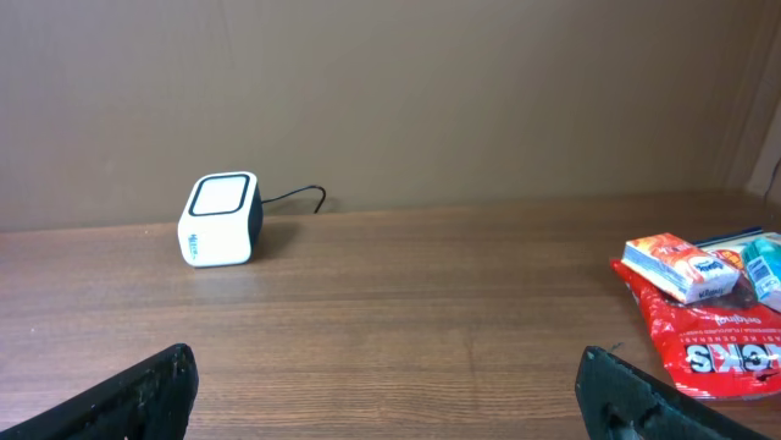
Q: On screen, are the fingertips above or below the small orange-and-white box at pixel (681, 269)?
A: below
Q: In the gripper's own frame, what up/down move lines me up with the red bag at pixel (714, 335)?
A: down: 0.137 metres
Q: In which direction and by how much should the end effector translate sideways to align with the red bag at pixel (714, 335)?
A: right: 0.253 metres
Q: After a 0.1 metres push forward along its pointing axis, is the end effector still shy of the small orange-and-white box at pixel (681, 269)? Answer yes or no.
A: yes
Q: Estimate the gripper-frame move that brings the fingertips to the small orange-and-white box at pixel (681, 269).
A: right: 0.257 metres, down: 0.112 metres, forward: 0.224 metres
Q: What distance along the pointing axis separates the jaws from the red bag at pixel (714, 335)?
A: 0.169 metres
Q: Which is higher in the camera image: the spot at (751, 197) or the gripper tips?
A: the spot at (751, 197)
